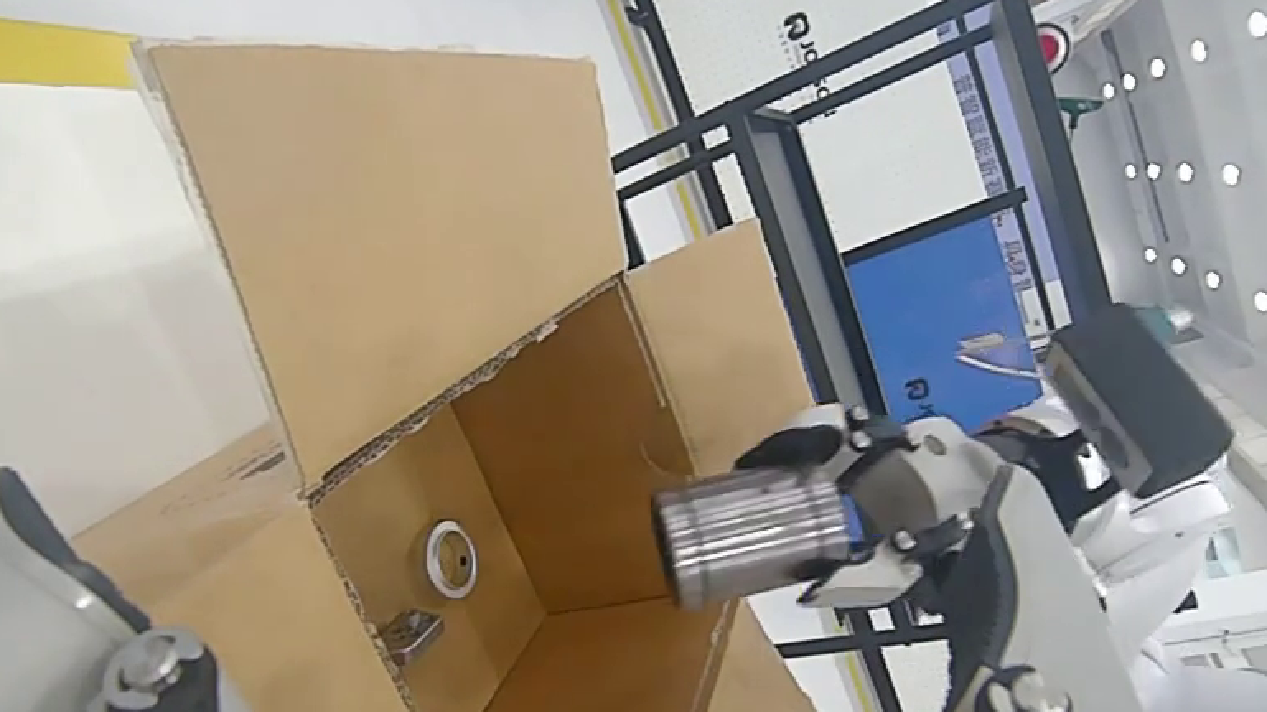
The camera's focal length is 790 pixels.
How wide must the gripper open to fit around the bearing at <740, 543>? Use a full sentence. The physical width of the bearing at <740, 543> comes out to 5.0 centimeters.
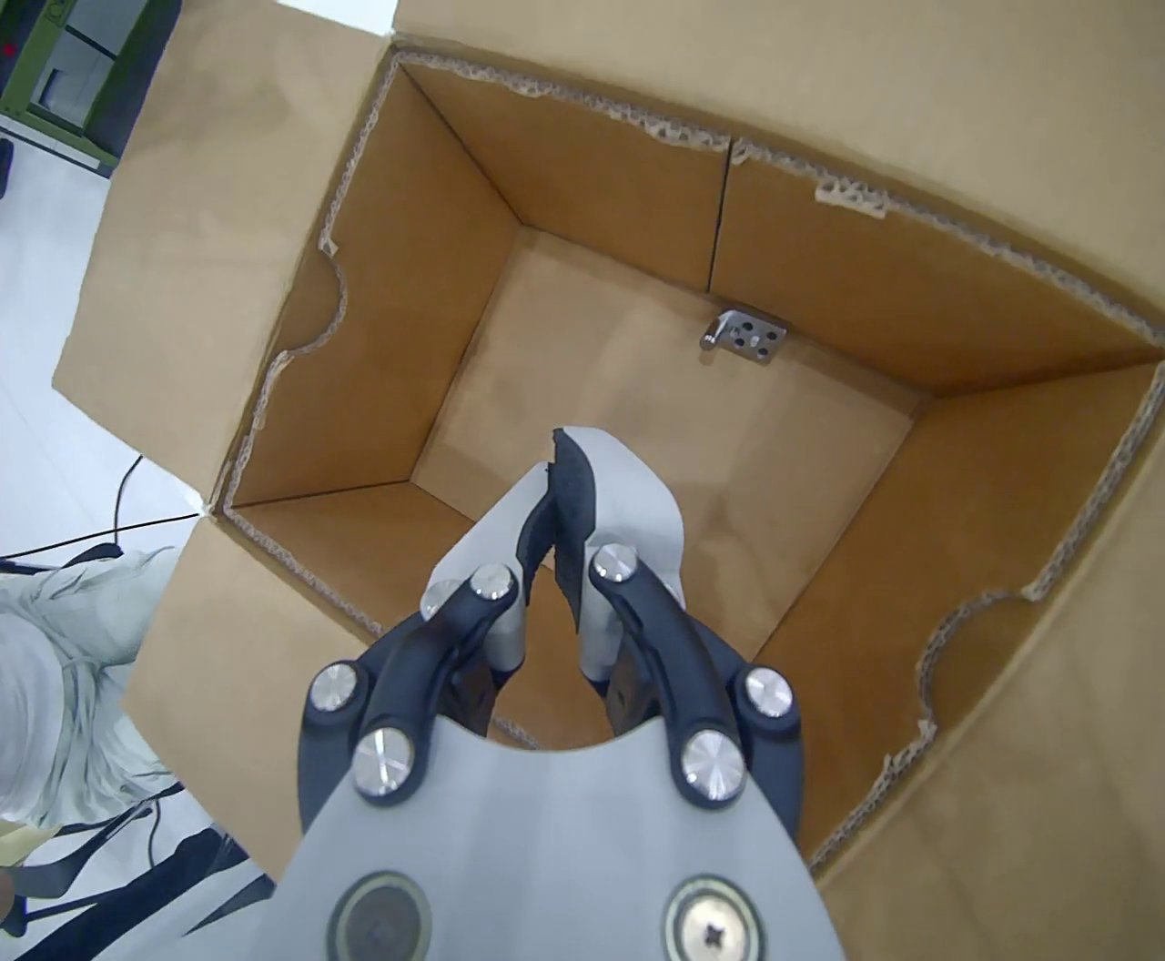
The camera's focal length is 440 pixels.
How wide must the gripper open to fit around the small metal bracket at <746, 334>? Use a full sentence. The physical width of the small metal bracket at <746, 334> comes out to 2.6 centimeters.
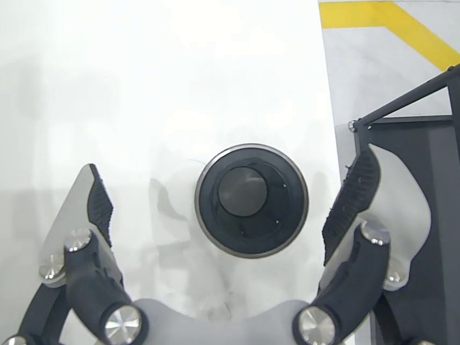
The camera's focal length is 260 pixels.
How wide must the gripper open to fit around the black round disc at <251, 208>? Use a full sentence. The physical width of the black round disc at <251, 208> comes out to 4.9 centimeters.
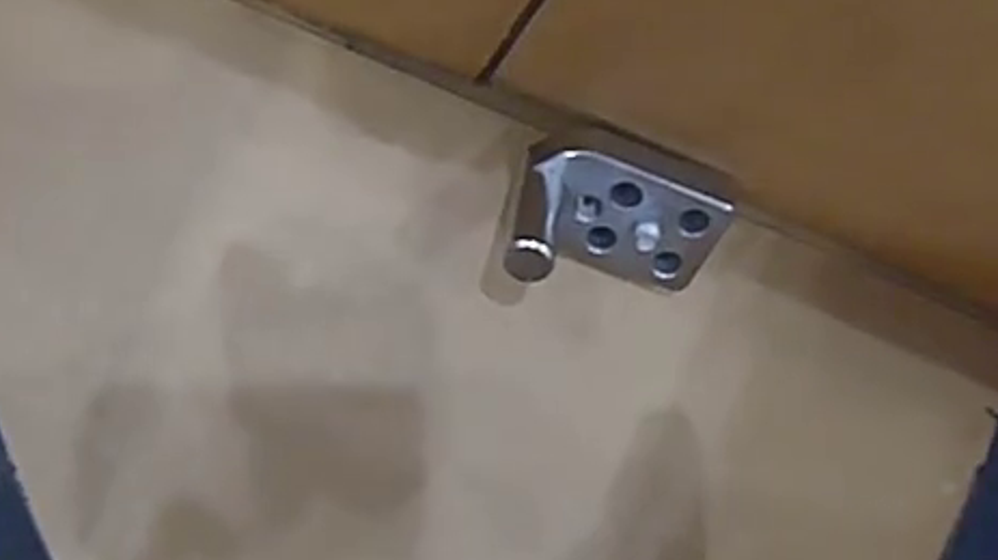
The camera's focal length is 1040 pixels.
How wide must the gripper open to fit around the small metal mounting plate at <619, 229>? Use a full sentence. The physical width of the small metal mounting plate at <619, 229> comes out to 2.7 centimeters.
